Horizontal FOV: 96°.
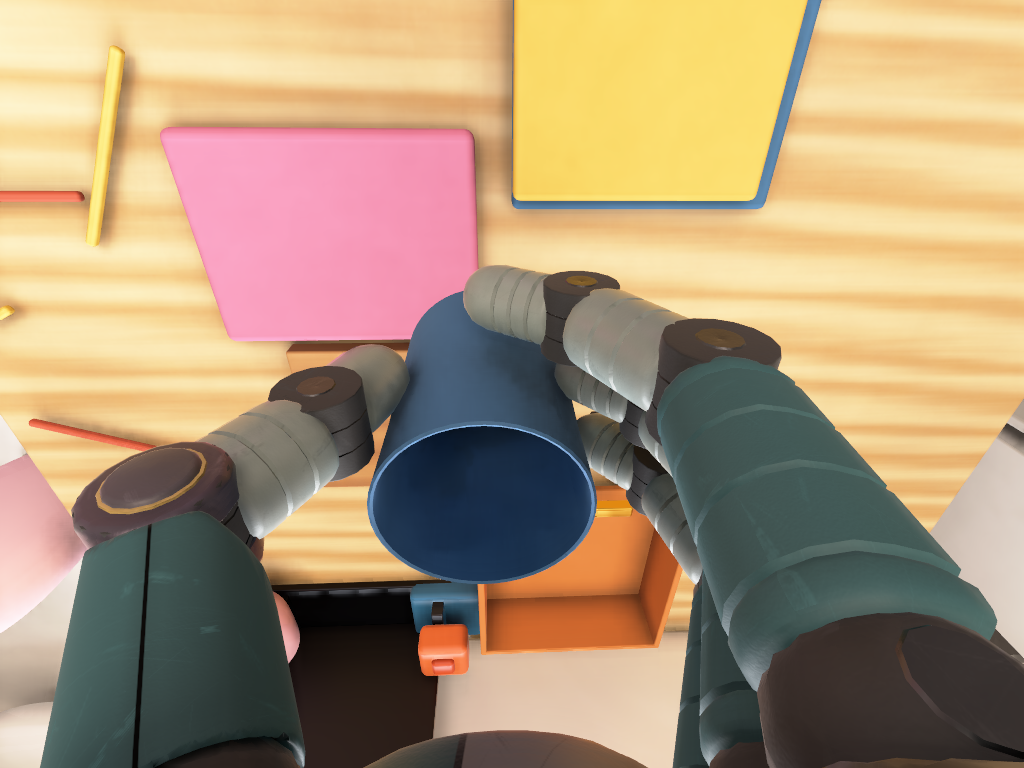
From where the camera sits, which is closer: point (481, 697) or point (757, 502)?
point (757, 502)

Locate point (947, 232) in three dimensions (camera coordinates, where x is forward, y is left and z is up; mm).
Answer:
(433, -410, 143)

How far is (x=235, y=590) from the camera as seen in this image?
9.7cm

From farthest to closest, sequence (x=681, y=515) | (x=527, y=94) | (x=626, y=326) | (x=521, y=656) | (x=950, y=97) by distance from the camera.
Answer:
1. (x=521, y=656)
2. (x=950, y=97)
3. (x=527, y=94)
4. (x=681, y=515)
5. (x=626, y=326)

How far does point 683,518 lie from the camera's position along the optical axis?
16.7cm

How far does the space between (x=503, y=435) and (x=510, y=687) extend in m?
0.578

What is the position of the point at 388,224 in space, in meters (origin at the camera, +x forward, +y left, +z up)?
(0.387, 0.104, 0.134)

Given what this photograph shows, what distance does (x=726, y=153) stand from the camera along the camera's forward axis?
35.6cm

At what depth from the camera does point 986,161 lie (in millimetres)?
402

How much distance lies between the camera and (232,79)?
34.8 cm

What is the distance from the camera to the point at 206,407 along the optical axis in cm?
49.8

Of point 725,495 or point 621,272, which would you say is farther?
point 621,272

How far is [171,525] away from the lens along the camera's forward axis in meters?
0.105

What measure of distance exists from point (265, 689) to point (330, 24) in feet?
1.354

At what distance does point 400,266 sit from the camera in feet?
1.331

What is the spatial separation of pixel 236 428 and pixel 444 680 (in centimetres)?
69.8

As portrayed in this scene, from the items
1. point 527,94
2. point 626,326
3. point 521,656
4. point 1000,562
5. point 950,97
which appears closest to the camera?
point 626,326

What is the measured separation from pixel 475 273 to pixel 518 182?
225mm

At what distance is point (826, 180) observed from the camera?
405 mm

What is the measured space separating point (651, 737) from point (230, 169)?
2.673ft

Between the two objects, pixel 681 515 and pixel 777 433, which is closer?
pixel 777 433

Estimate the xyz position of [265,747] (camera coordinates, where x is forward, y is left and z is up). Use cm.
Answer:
(7.6, 4.1, -6.0)

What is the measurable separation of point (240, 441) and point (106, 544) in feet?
0.128
